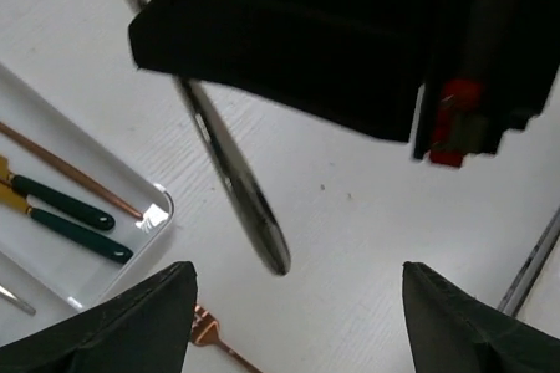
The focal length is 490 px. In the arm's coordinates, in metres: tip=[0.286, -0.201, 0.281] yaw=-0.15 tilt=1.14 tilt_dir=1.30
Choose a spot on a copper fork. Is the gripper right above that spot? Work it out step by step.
Copper fork: pixel (204, 325)
Where the gripper would land: (226, 312)
Offset right in the picture ≈ -0.018 m
Offset up in the picture ≈ -0.011 m
Picture right, in the arm's axes = (cos(yaw), sin(yaw)) = (cos(-0.15), sin(-0.15)) = (0.989, -0.149)
Picture up, in the arm's axes = (-sin(yaw), cos(yaw)) = (0.149, 0.989)
Move = offset right * picture right + offset up * picture up = -0.018 * (0.989, -0.149) + (-0.011) * (0.149, 0.989) = (-0.019, -0.008) m
Goal = tip + move = (0.286, -0.201) + (-0.019, -0.008) = (0.267, -0.209) m
Distance to move = sqrt((-0.019)^2 + (-0.008)^2) = 0.021 m
Lined up (within 0.02 m)? 0.021 >= 0.02, so no
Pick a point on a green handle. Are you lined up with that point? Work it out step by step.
Green handle: pixel (77, 209)
Where the gripper would land: (226, 312)
Offset right in the picture ≈ -0.118 m
Offset up in the picture ≈ 0.077 m
Picture right, in the arm's axes = (cos(yaw), sin(yaw)) = (cos(-0.15), sin(-0.15)) = (0.989, -0.149)
Picture up, in the arm's axes = (-sin(yaw), cos(yaw)) = (0.149, 0.989)
Move = offset right * picture right + offset up * picture up = -0.118 * (0.989, -0.149) + 0.077 * (0.149, 0.989) = (-0.105, 0.094) m
Goal = tip + move = (0.286, -0.201) + (-0.105, 0.094) = (0.181, -0.107) m
Distance to move = sqrt((-0.105)^2 + 0.094^2) = 0.141 m
Lined up (within 0.02 m)? 0.141 >= 0.02, so no
